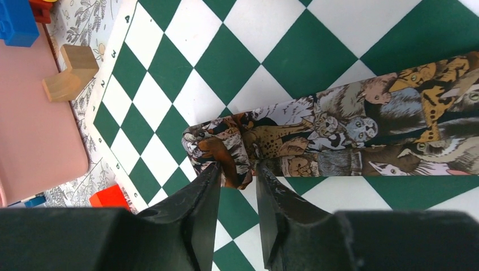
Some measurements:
**Which is nearer to the fingers' tips: the wooden block near x=64, y=86 or the green-and-white chessboard near x=210, y=58?**
green-and-white chessboard

**How far ahead of the fingertips is the red block near x=108, y=197, measured along the gripper's pointing direction (inches)? Digits only.**
1.4

**Looking at the image, how far left or right of the fingertips is the red block near x=108, y=197 (inches)? Digits only. Use signs: + is right.**
-5.5

